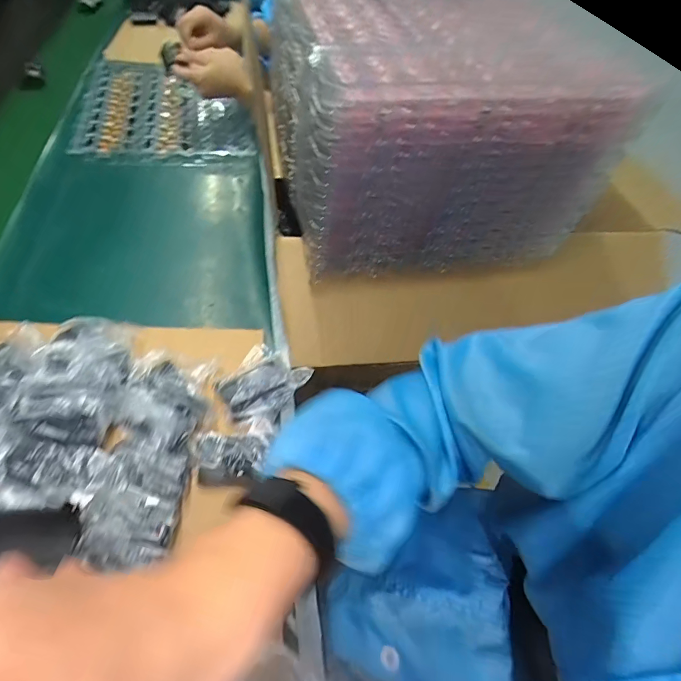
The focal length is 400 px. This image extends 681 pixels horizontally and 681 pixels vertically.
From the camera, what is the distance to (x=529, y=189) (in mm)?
419

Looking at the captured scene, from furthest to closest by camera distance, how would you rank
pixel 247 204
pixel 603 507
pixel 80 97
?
pixel 80 97 > pixel 247 204 > pixel 603 507

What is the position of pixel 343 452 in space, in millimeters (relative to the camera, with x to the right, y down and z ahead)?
(0, 66, 241)

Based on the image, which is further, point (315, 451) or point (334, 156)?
point (334, 156)

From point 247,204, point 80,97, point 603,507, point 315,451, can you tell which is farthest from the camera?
point 80,97

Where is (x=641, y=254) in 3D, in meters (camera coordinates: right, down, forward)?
(0.448, -0.130, 0.649)

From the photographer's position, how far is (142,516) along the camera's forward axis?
1.022ft

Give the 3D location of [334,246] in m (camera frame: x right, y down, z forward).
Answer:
(-0.008, -0.098, 0.417)

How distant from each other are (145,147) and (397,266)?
1.666 feet

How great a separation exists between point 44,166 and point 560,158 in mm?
679

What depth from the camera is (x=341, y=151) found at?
1.117 ft

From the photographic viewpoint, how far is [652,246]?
2.103 ft

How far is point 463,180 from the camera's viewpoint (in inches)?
15.39

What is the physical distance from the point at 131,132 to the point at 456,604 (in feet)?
2.773

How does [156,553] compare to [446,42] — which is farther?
[446,42]

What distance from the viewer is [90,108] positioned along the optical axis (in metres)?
0.684

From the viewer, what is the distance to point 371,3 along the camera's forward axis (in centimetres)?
45.6

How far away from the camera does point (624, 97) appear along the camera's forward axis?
37.3cm

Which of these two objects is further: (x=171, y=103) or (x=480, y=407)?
(x=171, y=103)

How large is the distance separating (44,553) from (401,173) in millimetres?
425

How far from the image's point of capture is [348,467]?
0.237 metres

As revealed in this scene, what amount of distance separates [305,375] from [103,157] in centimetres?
50.0

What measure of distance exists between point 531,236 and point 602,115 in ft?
0.423
